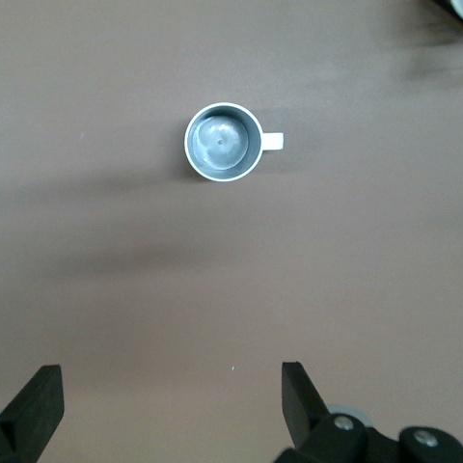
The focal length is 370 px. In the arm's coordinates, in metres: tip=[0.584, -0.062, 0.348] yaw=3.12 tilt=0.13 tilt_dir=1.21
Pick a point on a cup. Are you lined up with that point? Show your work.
Cup: at (227, 140)
Spot straight below the gripper: (198, 215)
Offset right in the image ≈ 0.037 m
Offset up in the image ≈ 0.099 m
Image right, in the arm's axes = (cos(yaw), sin(yaw)) = (cos(3.12), sin(3.12)) = (-1.000, 0.022)
Image up, in the arm's axes = (-sin(yaw), cos(yaw)) = (-0.022, -1.000)
Move = offset right · image right + offset up · image up = 0.037 · (-1.000, 0.022) + 0.099 · (-0.022, -1.000) = (-0.039, -0.098) m
New position = tip + move = (0.584, -0.062) + (-0.039, -0.098) = (0.545, -0.160) m
Length of the move = √((-0.039)² + (-0.098)²) = 0.105 m
Lined up (within 0.02 m)? 0.105 ≥ 0.02, so no
